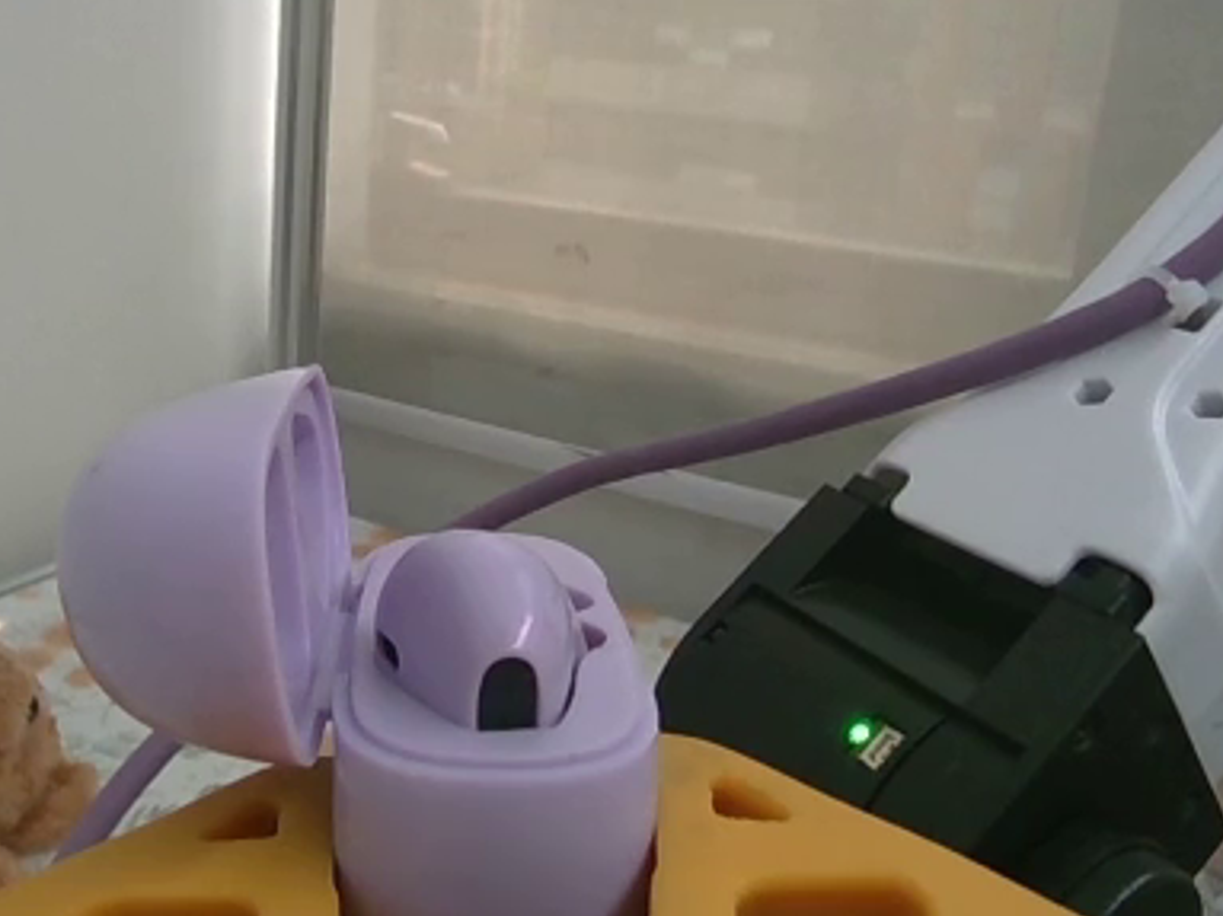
Moving the seated earbud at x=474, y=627 over to the pale purple charging case at x=218, y=601 requires a horizontal shift in the frame to the left.
Horizontal move in the image needed to bring the seated earbud to the lid: left.
